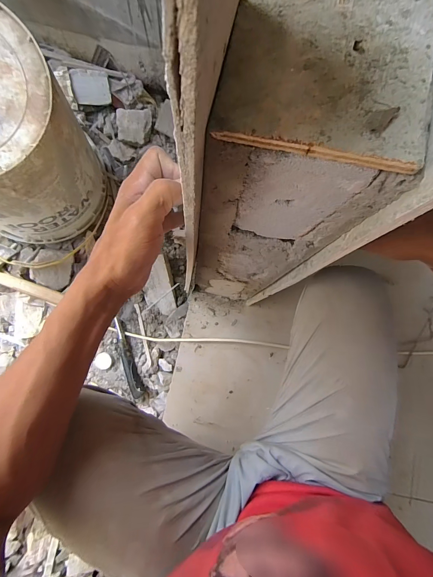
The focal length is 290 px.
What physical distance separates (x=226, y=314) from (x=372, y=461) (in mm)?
403

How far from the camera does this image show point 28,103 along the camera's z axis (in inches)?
15.73

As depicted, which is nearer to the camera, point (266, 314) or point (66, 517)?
point (66, 517)

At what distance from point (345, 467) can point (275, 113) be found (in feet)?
1.44

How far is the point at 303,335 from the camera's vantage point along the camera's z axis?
0.41m

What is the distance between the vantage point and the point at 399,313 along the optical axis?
74.2 centimetres

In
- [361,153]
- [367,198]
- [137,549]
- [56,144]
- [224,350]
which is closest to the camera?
[361,153]

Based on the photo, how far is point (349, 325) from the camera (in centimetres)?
36.0

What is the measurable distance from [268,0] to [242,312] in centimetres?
58.7

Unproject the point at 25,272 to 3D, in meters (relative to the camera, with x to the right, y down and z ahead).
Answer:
(-0.469, -0.039, 0.700)

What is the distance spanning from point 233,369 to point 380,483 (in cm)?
34.6

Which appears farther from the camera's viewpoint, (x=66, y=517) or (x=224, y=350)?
(x=224, y=350)

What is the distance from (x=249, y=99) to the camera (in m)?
0.16

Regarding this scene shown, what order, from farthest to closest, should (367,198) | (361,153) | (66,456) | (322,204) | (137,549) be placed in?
(137,549) > (66,456) > (322,204) > (367,198) > (361,153)

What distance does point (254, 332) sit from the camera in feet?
2.30

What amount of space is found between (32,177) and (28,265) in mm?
331

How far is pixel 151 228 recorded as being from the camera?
220 millimetres

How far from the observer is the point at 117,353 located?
2.370ft

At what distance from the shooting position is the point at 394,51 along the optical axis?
0.16 metres

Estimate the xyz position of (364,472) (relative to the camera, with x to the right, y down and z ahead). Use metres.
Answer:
(0.202, 0.251, 0.391)

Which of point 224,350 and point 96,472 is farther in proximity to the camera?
point 224,350

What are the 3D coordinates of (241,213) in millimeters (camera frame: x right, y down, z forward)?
(21, -65, 246)

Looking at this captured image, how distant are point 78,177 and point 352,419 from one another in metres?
0.63
